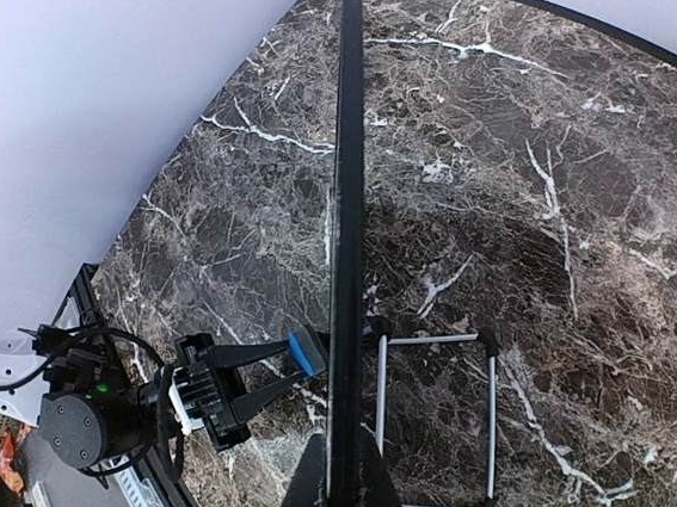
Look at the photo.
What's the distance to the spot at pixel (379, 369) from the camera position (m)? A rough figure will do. The spot at pixel (379, 369) sits about 0.35 metres away.
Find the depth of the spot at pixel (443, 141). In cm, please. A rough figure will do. It's 39 centimetres away.
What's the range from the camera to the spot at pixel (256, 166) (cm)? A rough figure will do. That's 51 centimetres.
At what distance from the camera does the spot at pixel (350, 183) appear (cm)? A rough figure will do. Close to 8 centimetres.
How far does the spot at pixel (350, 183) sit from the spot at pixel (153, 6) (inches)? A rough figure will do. It's about 24 inches.
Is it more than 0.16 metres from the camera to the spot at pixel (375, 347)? Yes
